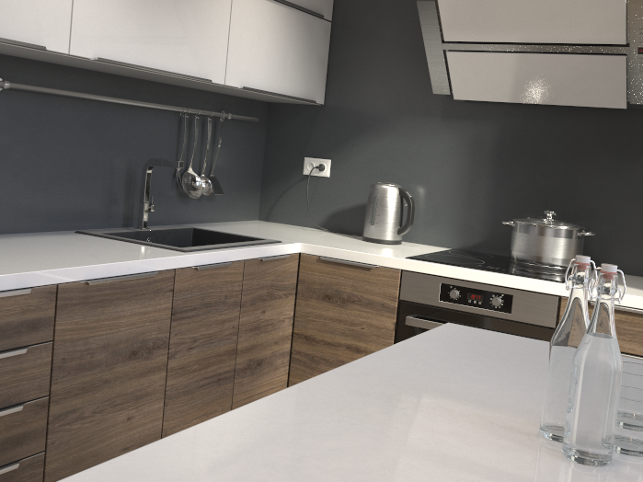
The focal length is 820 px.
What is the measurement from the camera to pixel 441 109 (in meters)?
3.64

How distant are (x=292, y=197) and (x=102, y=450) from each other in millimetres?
1865

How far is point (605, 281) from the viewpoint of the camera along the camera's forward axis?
1091mm

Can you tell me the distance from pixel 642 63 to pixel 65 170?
218cm

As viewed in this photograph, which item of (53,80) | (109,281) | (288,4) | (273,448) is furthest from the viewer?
(288,4)

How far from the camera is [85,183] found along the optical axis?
10.0ft

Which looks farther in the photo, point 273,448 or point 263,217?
point 263,217

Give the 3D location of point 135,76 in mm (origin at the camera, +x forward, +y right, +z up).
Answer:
(3136, -722, 638)

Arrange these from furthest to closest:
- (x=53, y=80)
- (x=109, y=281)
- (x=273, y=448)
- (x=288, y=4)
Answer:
1. (x=288, y=4)
2. (x=53, y=80)
3. (x=109, y=281)
4. (x=273, y=448)

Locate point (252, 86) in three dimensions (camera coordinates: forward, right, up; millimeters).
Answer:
(3368, -287, 645)

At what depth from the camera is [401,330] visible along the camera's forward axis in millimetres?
3143

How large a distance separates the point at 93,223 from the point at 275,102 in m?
1.30

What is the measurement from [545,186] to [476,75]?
0.55 metres

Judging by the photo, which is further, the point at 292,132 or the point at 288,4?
the point at 292,132

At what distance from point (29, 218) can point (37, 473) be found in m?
0.97

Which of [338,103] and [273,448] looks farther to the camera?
[338,103]

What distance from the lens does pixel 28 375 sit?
216 centimetres

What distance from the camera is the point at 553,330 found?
287 cm

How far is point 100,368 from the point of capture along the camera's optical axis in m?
2.39

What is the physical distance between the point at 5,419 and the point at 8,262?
0.42 metres

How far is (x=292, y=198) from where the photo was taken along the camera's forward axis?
13.3 feet

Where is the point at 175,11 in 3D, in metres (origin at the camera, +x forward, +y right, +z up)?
(2.88, -0.52, 0.82)

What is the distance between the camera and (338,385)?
4.46 feet
